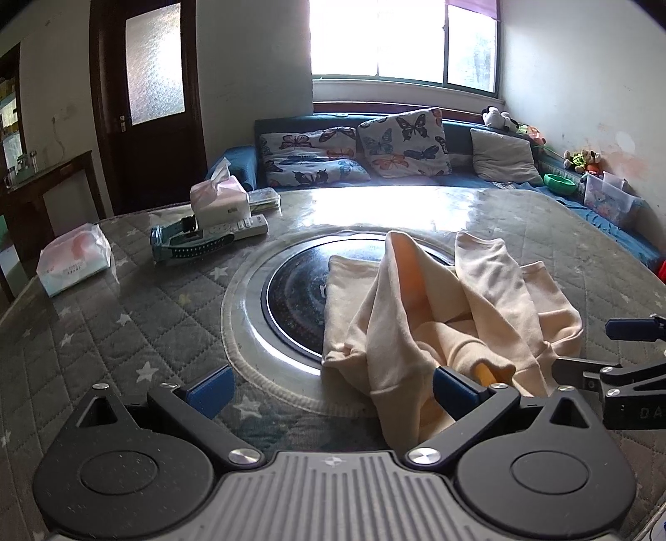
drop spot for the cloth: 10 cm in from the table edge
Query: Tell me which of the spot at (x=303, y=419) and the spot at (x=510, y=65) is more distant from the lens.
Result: the spot at (x=510, y=65)
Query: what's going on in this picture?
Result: a robot gripper is over a round table with a grey quilted cover and a crumpled beige cloth on it, in a living room with a blue sofa by a bright window.
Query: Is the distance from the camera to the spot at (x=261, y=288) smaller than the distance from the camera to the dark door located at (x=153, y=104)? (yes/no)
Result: yes
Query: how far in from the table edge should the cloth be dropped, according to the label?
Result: the label says 10 cm in from the table edge.
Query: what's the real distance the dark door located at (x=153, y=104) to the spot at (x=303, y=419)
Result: 9.4 feet
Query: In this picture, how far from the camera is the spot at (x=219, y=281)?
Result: 1.2 feet
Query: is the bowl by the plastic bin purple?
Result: no, the bowl next to the plastic bin is green.
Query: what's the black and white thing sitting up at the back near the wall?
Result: a stuffed toy
